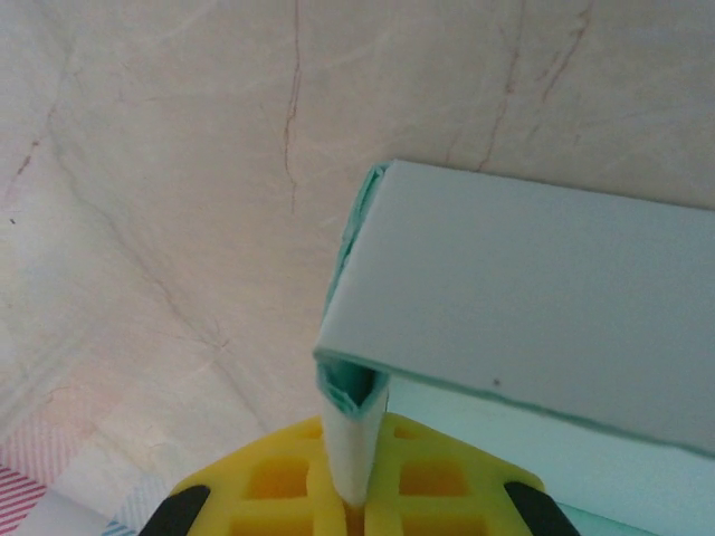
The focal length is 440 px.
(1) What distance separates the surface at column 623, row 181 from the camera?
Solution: The surface at column 623, row 181 sits 6.1 cm from the camera.
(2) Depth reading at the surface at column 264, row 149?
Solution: Looking through the camera, the surface at column 264, row 149 is about 7.8 cm away.
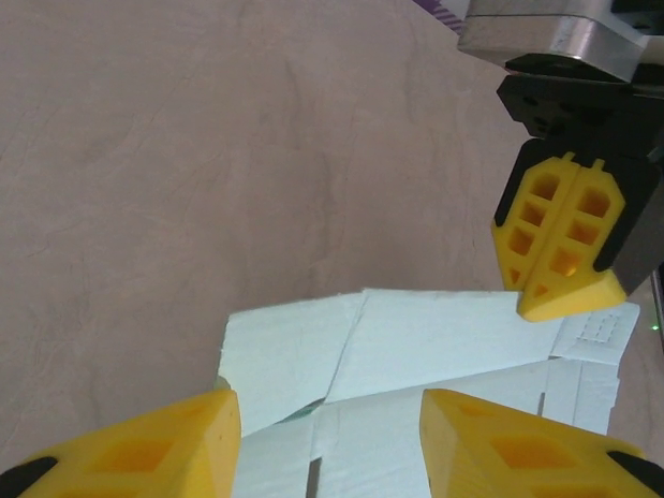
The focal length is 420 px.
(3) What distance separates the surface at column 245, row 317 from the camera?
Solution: The surface at column 245, row 317 sits 9.8 cm from the camera.
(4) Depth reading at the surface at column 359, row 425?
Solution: Looking through the camera, the surface at column 359, row 425 is about 13.4 cm away.
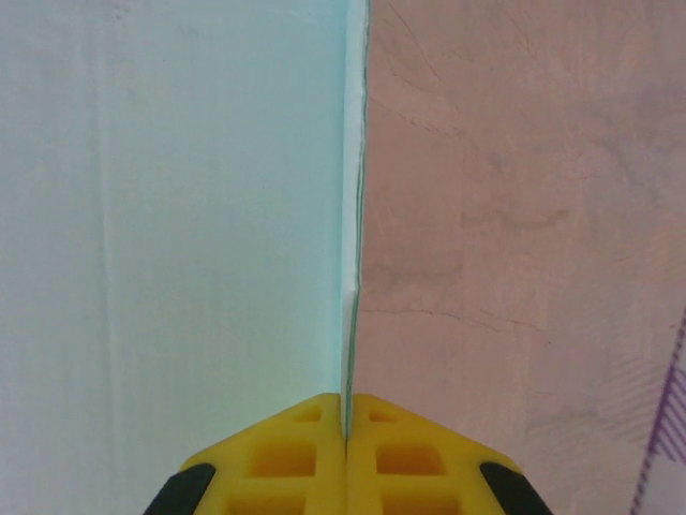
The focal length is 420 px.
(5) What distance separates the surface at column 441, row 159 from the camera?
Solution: The surface at column 441, row 159 sits 17.5 cm from the camera.
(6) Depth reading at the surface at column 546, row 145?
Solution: Looking through the camera, the surface at column 546, row 145 is about 22.0 cm away.
